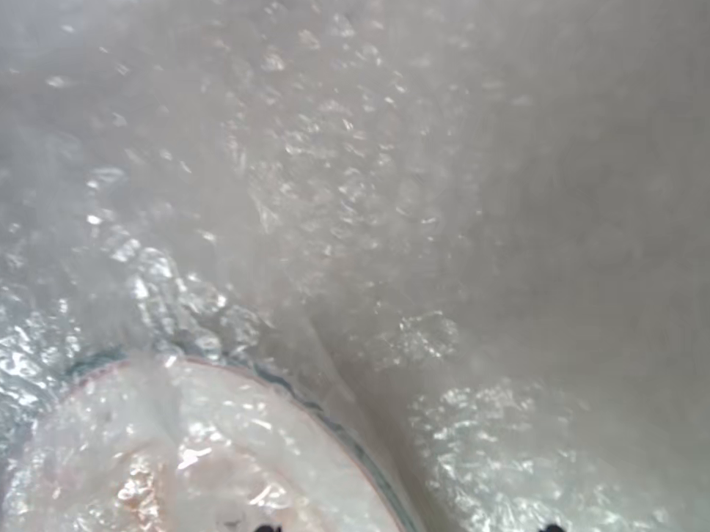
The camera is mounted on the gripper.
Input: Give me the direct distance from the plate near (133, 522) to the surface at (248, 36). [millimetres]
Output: About 167 mm.
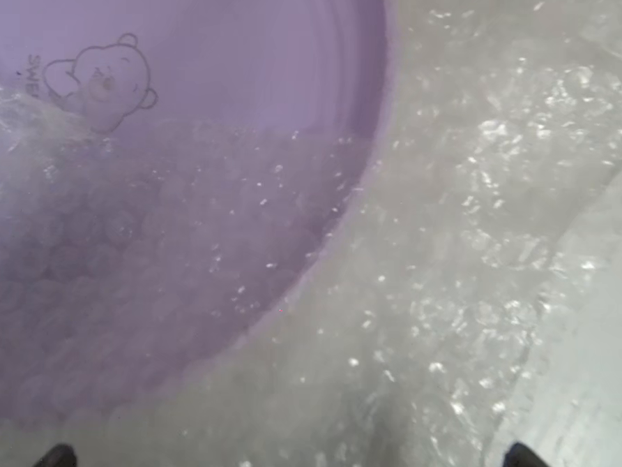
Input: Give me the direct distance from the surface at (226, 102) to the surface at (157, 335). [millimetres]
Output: About 74 mm.
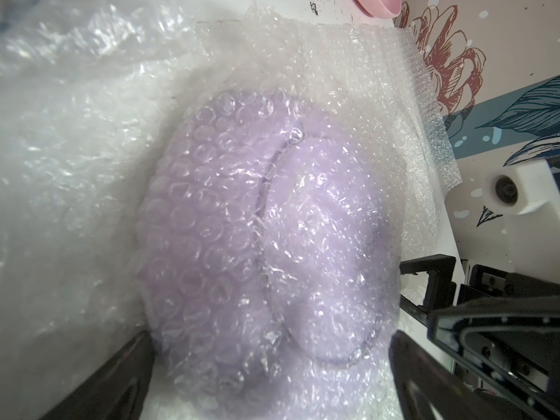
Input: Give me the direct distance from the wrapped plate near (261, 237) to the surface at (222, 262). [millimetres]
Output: About 18 mm.
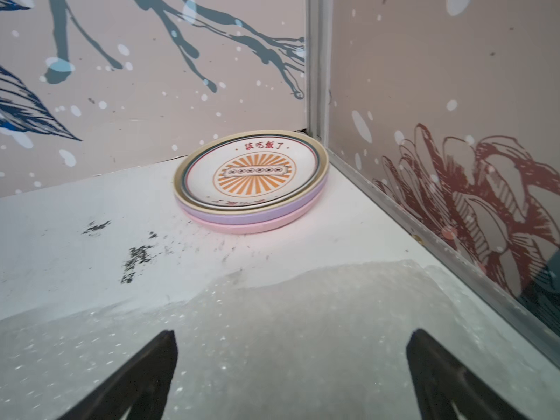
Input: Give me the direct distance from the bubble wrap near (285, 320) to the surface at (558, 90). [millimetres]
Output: About 256 mm.
